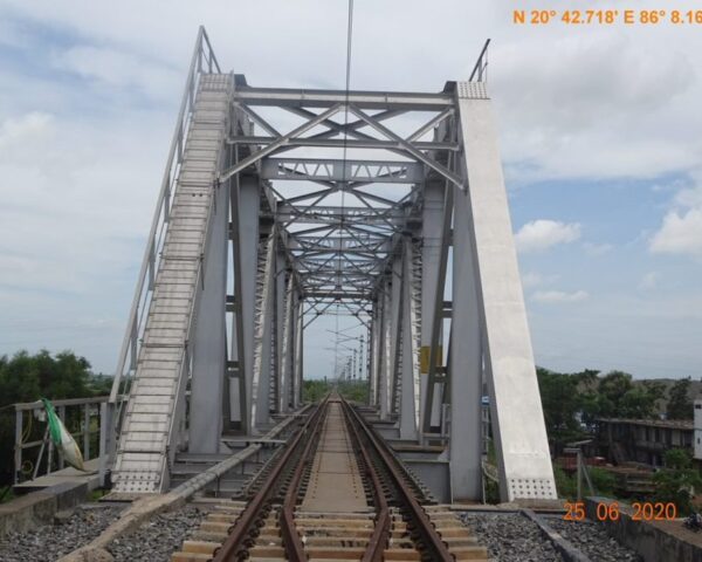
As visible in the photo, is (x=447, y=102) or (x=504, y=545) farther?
(x=447, y=102)

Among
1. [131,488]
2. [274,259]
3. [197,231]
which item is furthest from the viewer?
[274,259]

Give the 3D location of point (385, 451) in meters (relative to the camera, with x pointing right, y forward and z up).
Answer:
(0.69, 15.23, -3.39)

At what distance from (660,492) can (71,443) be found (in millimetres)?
29382

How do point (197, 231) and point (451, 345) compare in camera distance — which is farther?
point (451, 345)

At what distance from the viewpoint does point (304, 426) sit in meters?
23.2

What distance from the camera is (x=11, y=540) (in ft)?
19.2

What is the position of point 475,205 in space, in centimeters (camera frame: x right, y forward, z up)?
(178, 1091, 108)

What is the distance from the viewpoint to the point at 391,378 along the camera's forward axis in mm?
31297

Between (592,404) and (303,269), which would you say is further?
(592,404)

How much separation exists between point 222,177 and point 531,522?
7475 millimetres

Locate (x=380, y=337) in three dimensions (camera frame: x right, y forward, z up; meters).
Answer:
(1.49, 38.25, -2.84)

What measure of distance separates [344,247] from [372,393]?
18.8 meters

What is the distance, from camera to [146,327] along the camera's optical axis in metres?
10.2

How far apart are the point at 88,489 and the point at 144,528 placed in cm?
221

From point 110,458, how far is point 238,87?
7.21 meters

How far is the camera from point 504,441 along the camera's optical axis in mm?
8758

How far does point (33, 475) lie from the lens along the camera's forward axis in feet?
30.5

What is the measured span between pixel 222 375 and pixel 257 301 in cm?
961

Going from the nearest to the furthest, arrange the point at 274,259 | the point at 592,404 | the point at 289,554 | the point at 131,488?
the point at 289,554
the point at 131,488
the point at 274,259
the point at 592,404

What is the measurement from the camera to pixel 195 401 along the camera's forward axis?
13.8 metres

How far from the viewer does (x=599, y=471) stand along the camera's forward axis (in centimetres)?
3638

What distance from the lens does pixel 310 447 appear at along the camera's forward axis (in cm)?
1622
